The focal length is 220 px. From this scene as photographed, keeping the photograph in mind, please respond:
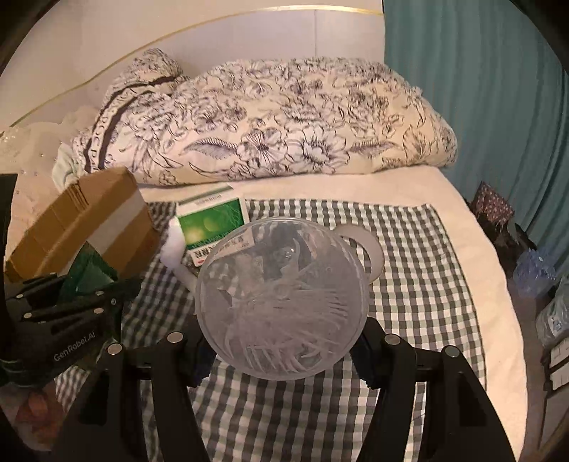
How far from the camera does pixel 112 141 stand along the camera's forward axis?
414 millimetres

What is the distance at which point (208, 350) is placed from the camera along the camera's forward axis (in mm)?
81

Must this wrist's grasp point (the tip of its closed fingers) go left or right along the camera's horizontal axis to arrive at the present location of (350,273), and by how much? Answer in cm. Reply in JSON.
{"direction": "right", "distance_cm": 2.5}

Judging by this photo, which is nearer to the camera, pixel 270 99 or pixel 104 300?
pixel 104 300

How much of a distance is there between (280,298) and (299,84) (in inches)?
25.87

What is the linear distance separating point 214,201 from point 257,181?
217mm

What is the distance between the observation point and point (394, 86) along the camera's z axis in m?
0.446

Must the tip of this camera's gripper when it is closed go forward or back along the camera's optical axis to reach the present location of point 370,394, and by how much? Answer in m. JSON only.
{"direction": "forward", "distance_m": 0.040}

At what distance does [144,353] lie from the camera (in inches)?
2.55

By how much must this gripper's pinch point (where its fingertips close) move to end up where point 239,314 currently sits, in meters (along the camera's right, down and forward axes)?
(-0.018, -0.007, -0.049)

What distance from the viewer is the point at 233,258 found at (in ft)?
0.285

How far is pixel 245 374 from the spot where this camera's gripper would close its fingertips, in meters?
0.133

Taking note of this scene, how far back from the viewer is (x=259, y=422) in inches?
6.29

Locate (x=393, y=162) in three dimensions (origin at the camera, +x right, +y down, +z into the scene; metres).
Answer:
(0.254, -0.177, 0.446)

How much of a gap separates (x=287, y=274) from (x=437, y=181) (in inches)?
20.97

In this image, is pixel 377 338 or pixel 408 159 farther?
pixel 408 159

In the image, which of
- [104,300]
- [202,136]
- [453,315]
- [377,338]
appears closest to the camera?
[377,338]

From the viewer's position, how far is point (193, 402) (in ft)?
0.566

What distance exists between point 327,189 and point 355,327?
0.376 meters

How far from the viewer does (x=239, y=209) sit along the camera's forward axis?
0.280 meters

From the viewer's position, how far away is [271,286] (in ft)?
0.276

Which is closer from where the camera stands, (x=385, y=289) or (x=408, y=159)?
(x=385, y=289)

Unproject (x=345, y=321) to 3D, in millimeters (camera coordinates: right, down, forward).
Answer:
(24, 32, 78)

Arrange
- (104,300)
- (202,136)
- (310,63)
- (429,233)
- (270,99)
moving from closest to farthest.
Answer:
(104,300) < (429,233) < (202,136) < (270,99) < (310,63)

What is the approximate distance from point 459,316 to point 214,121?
56.7 centimetres

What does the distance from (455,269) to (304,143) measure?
360mm

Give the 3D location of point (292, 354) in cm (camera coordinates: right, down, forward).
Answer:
(0.3, 4.3, 7.5)
